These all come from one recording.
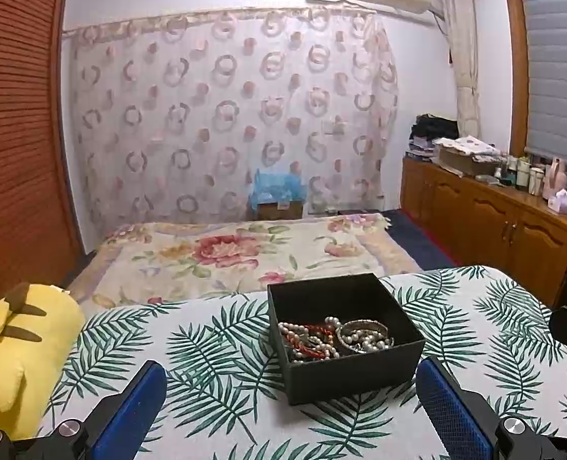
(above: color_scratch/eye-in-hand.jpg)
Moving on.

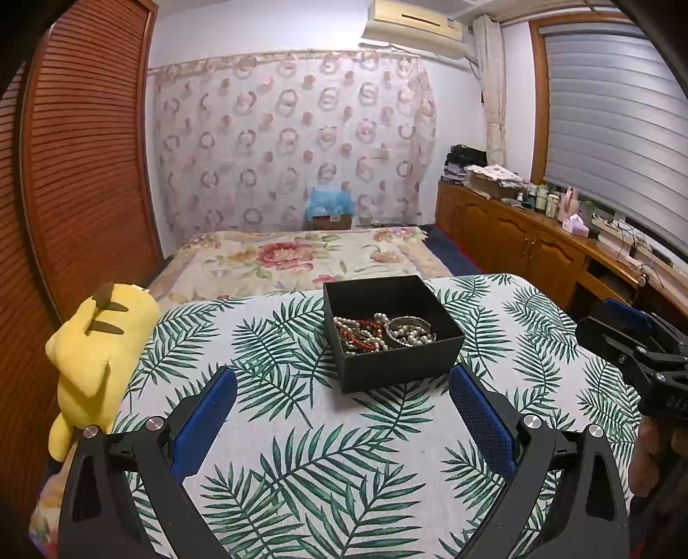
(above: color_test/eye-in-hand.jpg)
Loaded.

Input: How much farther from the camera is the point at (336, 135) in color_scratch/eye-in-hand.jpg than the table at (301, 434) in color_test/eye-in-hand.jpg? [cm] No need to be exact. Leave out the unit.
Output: 191
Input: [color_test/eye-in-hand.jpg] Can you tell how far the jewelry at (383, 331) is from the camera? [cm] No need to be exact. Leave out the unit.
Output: 30
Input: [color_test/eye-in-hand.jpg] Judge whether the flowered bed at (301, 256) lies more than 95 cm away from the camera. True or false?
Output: true
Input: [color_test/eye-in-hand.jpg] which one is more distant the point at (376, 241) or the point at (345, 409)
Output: point at (376, 241)
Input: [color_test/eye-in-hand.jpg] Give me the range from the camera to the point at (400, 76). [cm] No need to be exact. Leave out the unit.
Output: 158
